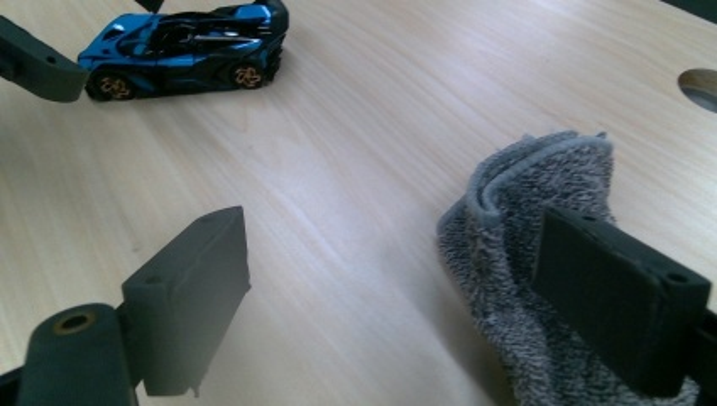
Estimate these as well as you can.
- Tell me the distance from the camera to the spot at pixel (364, 46). I need it in inches.
- 11.3 inches.
- Depth estimate for the spot at pixel (641, 124), please. I need it in inches.
- 9.5 inches.
- Which has the larger distance to the camera, the spot at pixel (492, 17) or the spot at pixel (716, 176)?
- The spot at pixel (492, 17).
- Is the camera closer to the spot at pixel (75, 279) than to the spot at pixel (519, 198)? Answer yes or no.
- No.
- How far away from the viewer does the spot at pixel (658, 105) sit? I need it in inches.
- 9.9 inches.
- how far the spot at pixel (658, 105) from the spot at pixel (364, 46)
I need it in inches.
- 8.4 inches.
- Quick check: how far is the spot at pixel (716, 176) from the spot at pixel (519, 198)? I need it in inches.
- 6.3 inches.
